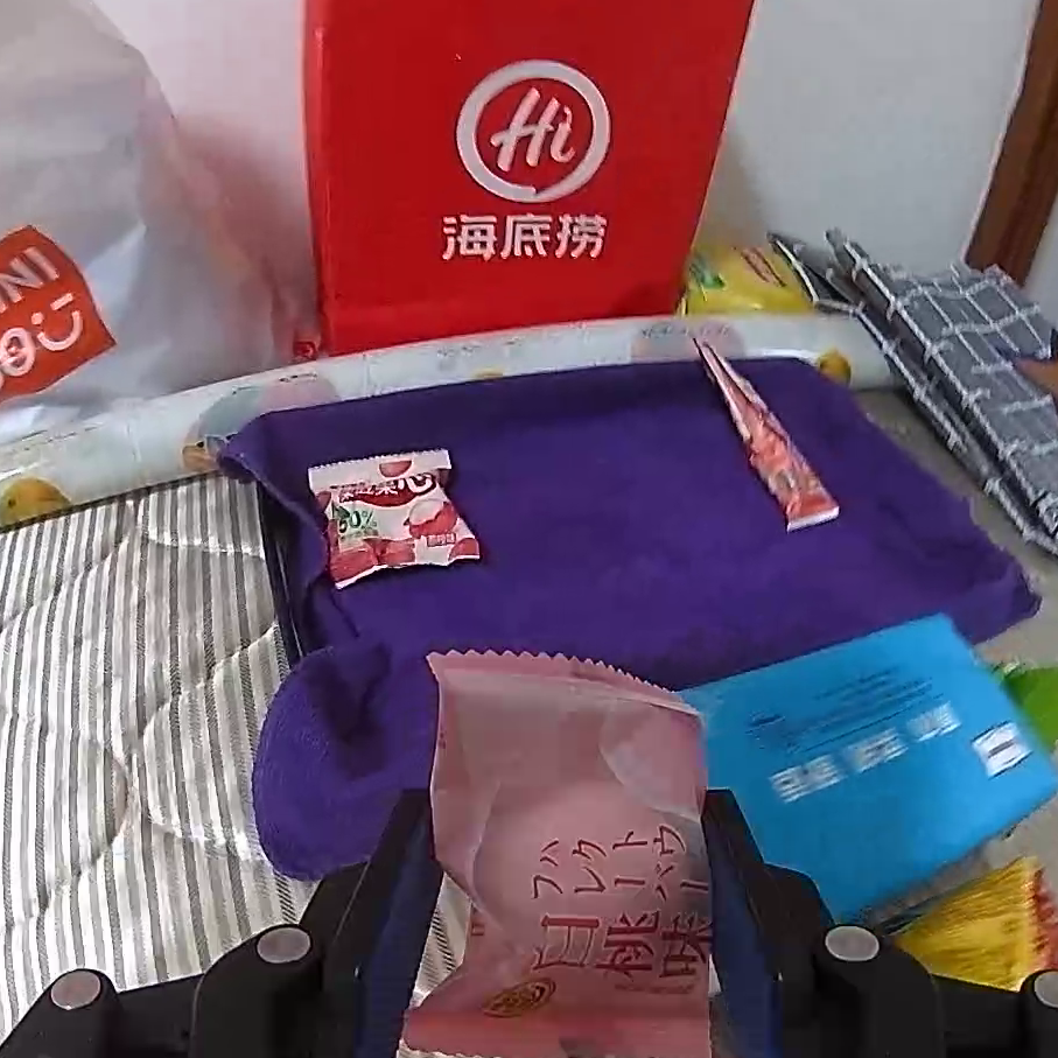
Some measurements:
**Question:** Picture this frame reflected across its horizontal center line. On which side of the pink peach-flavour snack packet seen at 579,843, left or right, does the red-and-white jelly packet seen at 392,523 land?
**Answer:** left

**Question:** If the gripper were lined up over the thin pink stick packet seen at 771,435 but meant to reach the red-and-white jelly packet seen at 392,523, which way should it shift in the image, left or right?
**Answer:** left

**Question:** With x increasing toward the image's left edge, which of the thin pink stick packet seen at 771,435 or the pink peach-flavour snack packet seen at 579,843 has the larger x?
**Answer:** the pink peach-flavour snack packet

